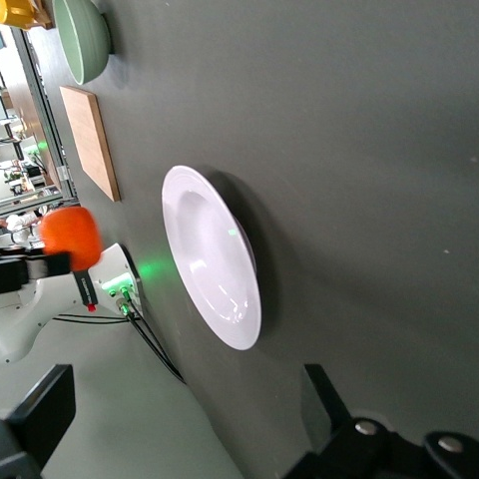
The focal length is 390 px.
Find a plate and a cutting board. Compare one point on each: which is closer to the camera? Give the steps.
Plate: pixel (210, 246), depth ≈ 48.0 cm
Cutting board: pixel (81, 105), depth ≈ 84.9 cm
Comparison: 48.0 < 84.9
Closer to the camera: plate
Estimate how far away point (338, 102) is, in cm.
23.9
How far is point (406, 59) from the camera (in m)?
0.193
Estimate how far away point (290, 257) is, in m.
0.342
